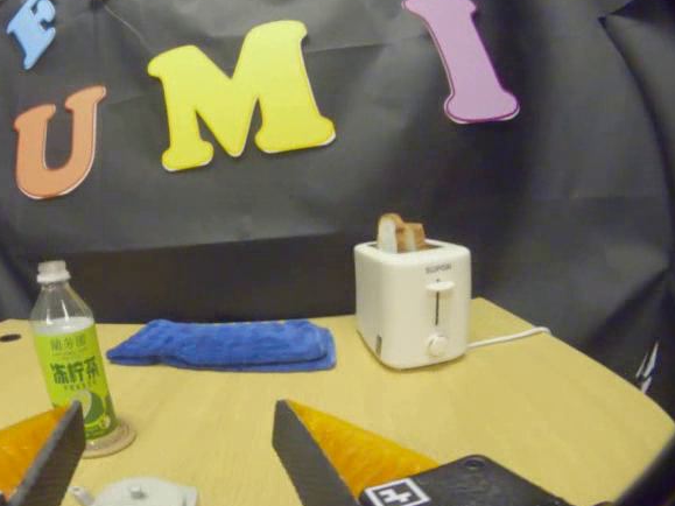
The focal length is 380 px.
Prompt: Estimate how far from the lens the table located at (479, 408) is.
Response: 33.9 cm

Prompt: Which is further into the scene, the spot at pixel (357, 300) or the coaster located at (112, 441)?
Response: The spot at pixel (357, 300)

Prompt: Check which of the spot at pixel (332, 65) and the bottle located at (71, 362) is farther from the camera.
Response: The spot at pixel (332, 65)

Prompt: What distance is the spot at pixel (119, 261) from the camera at?
Response: 64.8 cm

Prompt: Along the viewing direction, how far away is the spot at pixel (196, 486)?
Response: 23.1 cm

Prompt: Q: distance between the coaster located at (112, 441) and the bottle located at (71, 362)?
Response: 10.9 cm

Prompt: How far away does the spot at pixel (283, 20) sit from the point where this was shot?
Response: 61.1 cm

